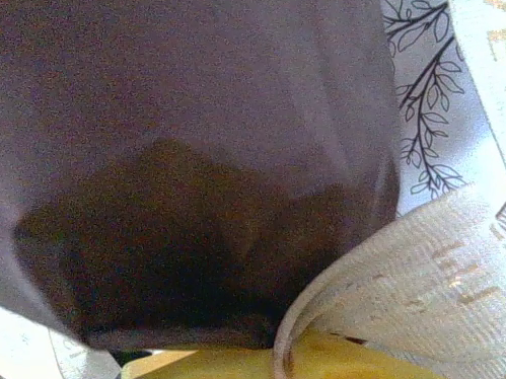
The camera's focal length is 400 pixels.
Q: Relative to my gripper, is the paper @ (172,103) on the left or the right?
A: Should be left.
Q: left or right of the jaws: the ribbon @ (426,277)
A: Should be right.
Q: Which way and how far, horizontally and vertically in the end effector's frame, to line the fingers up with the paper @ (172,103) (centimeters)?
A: Move 2 cm to the left and 5 cm up.
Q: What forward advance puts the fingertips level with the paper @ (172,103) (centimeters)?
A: 1 cm.
